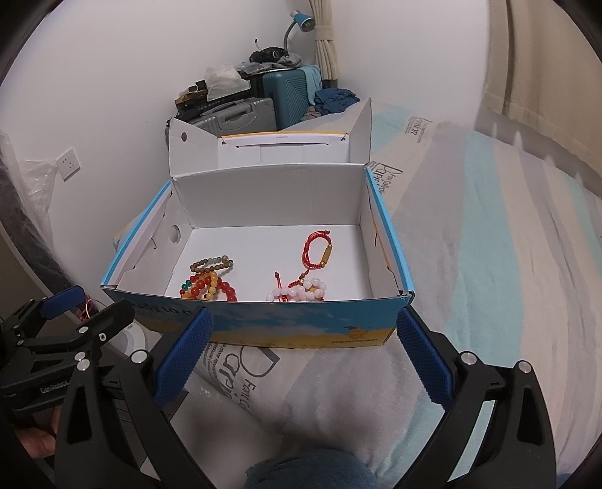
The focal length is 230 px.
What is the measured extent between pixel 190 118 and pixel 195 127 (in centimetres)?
42.2

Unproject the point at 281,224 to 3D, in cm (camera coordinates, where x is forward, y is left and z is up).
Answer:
(41.9, 4.7, 3.7)

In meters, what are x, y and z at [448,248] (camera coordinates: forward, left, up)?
(0.361, -0.252, -0.006)

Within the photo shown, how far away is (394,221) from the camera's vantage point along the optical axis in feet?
1.37

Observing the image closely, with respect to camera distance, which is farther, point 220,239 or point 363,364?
point 220,239

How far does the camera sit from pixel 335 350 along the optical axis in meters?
0.26

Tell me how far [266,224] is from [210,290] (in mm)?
169

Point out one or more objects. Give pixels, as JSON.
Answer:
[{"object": "bed", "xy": [508, 263]}]

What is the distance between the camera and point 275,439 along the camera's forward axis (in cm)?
55.1

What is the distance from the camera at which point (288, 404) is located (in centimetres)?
22.5

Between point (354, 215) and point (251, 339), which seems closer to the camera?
point (251, 339)

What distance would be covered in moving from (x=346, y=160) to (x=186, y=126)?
384mm

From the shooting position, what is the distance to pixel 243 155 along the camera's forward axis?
0.55m

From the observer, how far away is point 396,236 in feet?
0.74

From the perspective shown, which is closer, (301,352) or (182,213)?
(301,352)

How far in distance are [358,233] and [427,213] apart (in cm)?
17.5

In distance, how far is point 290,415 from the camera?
8.64 inches

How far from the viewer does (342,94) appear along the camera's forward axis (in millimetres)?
1038
